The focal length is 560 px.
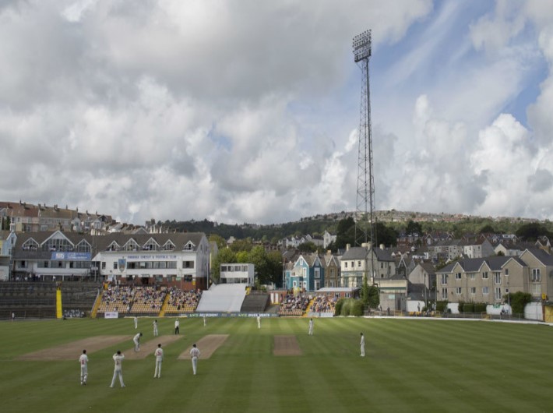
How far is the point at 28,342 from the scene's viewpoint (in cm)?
4534

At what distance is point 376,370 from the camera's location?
1149 inches

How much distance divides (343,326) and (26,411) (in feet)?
139

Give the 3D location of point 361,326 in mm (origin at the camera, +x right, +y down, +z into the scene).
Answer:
(8959, 12640, 58406)

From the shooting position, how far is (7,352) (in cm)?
3853

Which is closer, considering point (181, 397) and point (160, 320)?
point (181, 397)

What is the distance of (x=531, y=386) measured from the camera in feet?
81.3

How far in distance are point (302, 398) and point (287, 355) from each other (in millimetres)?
12996

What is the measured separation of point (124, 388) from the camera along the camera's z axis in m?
24.8

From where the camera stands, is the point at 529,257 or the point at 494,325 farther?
the point at 529,257

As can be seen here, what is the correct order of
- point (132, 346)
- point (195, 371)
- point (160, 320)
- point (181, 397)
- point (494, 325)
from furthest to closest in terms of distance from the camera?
point (160, 320)
point (494, 325)
point (132, 346)
point (195, 371)
point (181, 397)

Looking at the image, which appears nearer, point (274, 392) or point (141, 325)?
point (274, 392)

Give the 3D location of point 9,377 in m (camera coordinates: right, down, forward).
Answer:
(-13.63, 8.73, 28.41)

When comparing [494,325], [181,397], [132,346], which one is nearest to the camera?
[181,397]

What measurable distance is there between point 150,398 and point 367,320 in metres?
48.7

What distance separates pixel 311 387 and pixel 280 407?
13.0 ft

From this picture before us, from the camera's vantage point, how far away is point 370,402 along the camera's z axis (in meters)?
21.7

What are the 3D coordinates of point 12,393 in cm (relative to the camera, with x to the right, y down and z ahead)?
(-1156, 818, 2438)

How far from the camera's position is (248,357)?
34.7m

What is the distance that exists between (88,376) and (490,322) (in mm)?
49897

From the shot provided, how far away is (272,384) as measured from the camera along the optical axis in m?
25.5

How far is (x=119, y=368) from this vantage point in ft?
82.2

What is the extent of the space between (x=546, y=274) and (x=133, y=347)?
193 ft
